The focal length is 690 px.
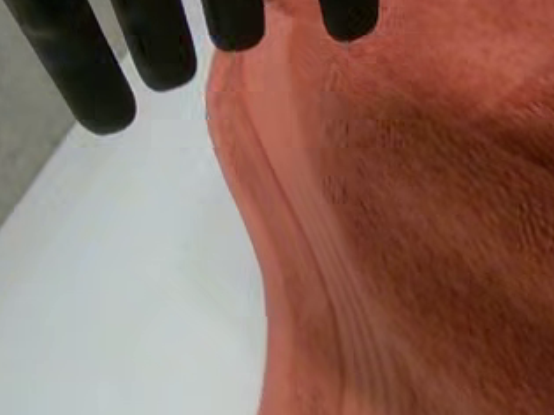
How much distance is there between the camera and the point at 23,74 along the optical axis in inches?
27.33

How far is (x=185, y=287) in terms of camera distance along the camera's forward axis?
1.184 ft

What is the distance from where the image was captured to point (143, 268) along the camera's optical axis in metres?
0.412

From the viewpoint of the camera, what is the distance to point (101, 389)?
0.370 m

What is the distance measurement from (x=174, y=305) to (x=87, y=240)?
0.558 feet

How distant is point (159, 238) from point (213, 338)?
0.382 ft

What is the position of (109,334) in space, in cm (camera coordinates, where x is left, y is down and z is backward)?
(9.3, 7.2, -39.8)

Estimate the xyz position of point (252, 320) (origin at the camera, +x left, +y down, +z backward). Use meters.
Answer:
(0.010, 0.049, -0.301)

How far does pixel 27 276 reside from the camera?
564 mm

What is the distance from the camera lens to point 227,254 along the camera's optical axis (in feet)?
1.143

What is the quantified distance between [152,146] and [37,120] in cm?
24.9

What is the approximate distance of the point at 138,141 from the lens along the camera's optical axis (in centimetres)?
54.1

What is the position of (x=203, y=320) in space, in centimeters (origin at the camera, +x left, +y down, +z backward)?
(3.5, 5.4, -33.2)

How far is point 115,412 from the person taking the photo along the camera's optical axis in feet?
1.134

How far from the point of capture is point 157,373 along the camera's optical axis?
0.336 meters

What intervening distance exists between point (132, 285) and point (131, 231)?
5.6 cm
